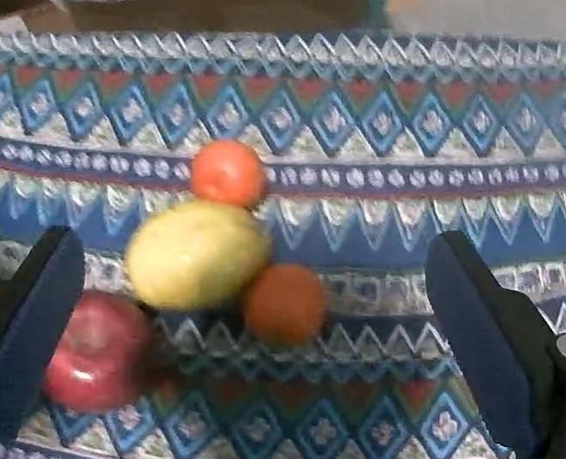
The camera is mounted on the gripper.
Which is further off, point x=424, y=259 or point x=521, y=402? Format: JSON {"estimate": "point x=424, y=259"}
What distance separates point x=211, y=238 from the camera (millimetres)? Format: JSON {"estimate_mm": 278}
For the log: distance between point x=193, y=391 and point x=190, y=385 (millimetres)? Format: JSON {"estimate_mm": 5}
Check which of point x=73, y=364 and point x=190, y=385 is farther from the camera. Format: JSON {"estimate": "point x=190, y=385"}
